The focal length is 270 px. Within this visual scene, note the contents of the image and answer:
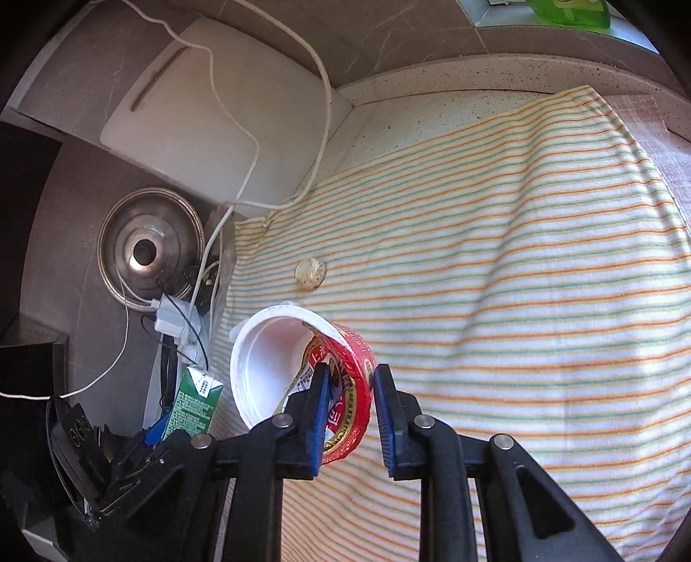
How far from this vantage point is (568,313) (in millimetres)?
109

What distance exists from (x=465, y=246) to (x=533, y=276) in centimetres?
5.7

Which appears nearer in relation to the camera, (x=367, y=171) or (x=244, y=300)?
(x=367, y=171)

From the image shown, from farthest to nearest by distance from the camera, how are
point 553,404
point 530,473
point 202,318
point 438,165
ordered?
point 202,318 > point 438,165 > point 553,404 > point 530,473

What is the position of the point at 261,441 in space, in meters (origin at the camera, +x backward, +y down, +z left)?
(-0.065, 0.040, 0.025)

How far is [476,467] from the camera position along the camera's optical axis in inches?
2.37

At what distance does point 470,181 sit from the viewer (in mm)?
189

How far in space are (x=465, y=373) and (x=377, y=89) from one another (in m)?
0.414

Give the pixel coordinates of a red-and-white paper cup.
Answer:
(302, 372)

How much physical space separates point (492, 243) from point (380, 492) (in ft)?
0.618

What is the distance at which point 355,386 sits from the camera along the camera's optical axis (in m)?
0.101

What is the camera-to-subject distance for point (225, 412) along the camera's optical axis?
1.048 feet

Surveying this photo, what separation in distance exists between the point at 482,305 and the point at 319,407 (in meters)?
0.122

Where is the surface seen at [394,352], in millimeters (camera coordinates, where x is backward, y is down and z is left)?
(-190, 38, -34)

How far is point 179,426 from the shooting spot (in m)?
0.194

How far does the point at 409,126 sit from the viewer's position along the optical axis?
28.1 cm

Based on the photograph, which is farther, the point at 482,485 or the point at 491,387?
the point at 491,387

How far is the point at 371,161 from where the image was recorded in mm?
270
